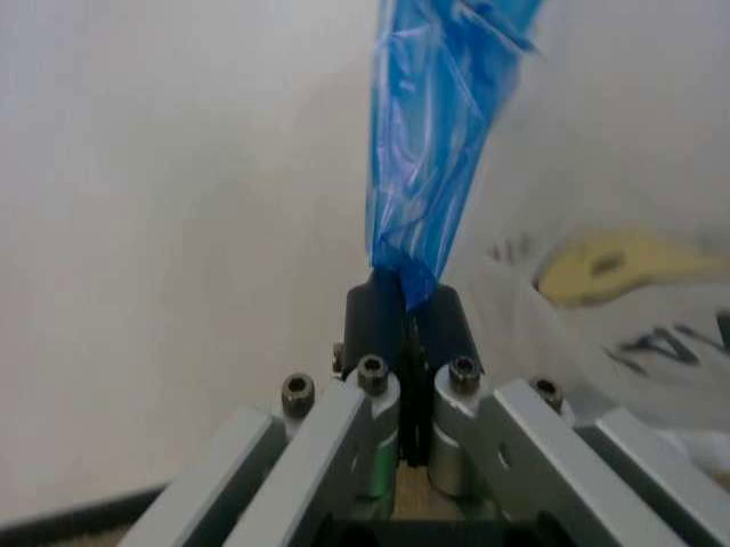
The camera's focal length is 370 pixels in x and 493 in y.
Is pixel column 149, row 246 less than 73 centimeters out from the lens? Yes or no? Yes
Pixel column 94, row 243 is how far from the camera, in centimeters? The depth of pixel column 94, row 243 is 35.5 centimeters.
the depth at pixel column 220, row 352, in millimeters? Pixel column 220, row 352 lies at roughly 438 millimeters from the camera.
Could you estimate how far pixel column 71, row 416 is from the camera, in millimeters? Pixel column 71, row 416 is at a depth of 469 millimeters.
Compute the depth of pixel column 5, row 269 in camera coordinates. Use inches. Seen from the camera, pixel column 5, row 269 lies at a depth of 14.2 inches.
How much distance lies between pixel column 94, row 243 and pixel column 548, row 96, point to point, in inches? A string stretched from pixel column 94, row 243 to pixel column 548, row 96 would measure 17.3 inches.
